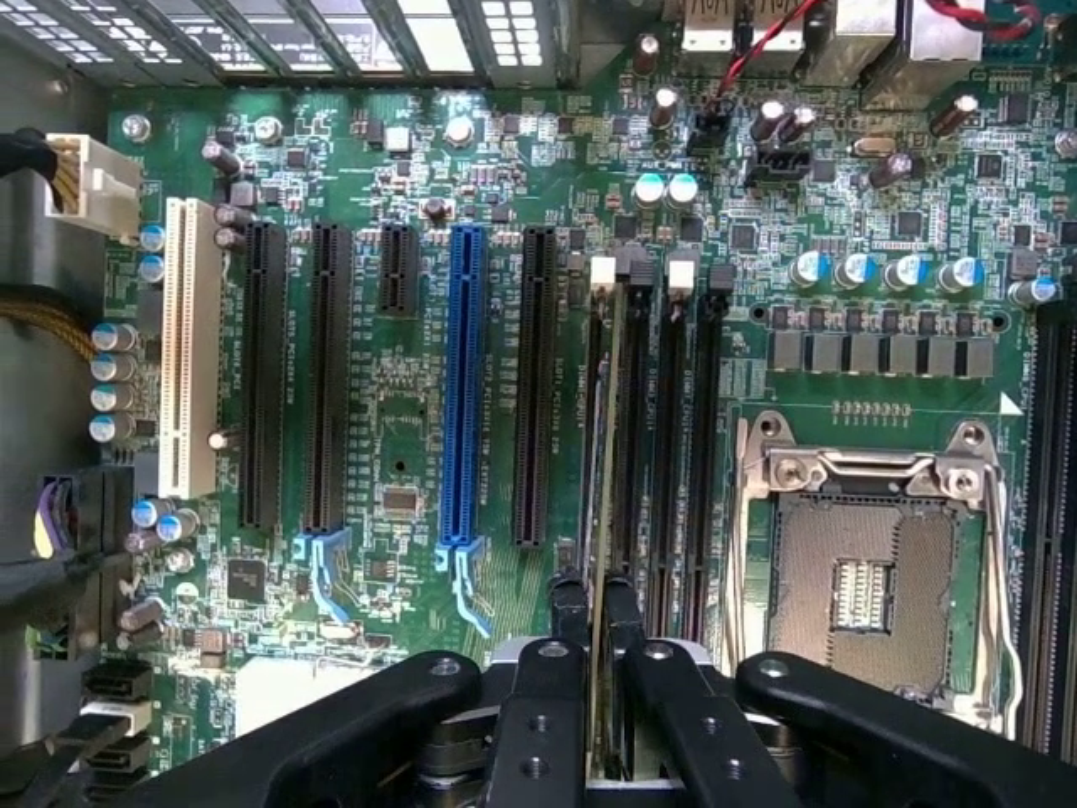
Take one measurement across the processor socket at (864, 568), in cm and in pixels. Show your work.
Physical size ~ 7.7 cm
Edges: (726, 563), (1007, 575)
Size in pixels = sqrt((1007 - 726)**2 + (575 - 563)**2) = 281 px
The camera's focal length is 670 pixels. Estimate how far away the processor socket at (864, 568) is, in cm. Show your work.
Distance from the camera = focal length * physical size / size in pixels = 670 * 7.7 / 281 = 18.4 cm
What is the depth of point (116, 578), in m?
0.199
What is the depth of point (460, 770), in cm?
9.8
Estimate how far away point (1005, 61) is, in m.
0.182
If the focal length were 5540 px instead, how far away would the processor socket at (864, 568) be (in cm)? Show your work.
Distance from the camera = focal length * physical size / size in pixels = 5540 * 7.7 / 281 = 151.8 cm
